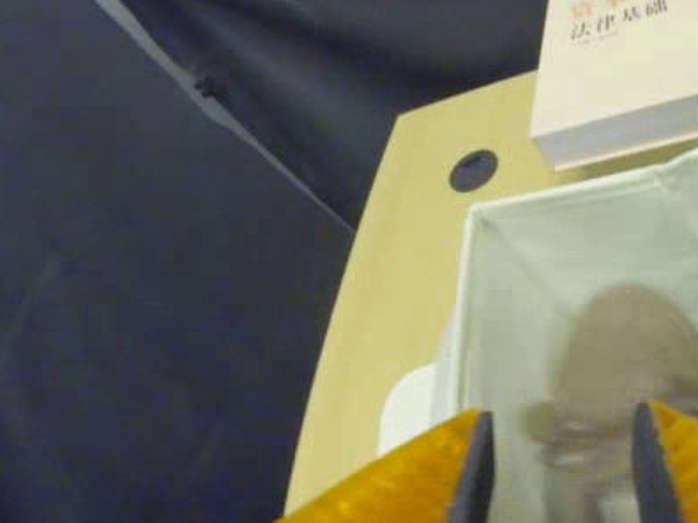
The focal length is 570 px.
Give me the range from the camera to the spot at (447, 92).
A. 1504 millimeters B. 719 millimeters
B. 719 millimeters
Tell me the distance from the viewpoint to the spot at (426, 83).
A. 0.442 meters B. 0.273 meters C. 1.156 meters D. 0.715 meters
D. 0.715 meters
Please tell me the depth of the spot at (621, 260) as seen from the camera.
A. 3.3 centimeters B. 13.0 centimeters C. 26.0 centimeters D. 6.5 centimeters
C. 26.0 centimeters
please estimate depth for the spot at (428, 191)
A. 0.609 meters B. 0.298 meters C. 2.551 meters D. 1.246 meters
A. 0.609 meters
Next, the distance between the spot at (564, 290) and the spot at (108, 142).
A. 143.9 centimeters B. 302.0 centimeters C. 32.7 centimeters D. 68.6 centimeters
D. 68.6 centimeters
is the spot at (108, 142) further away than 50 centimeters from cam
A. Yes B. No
A. Yes
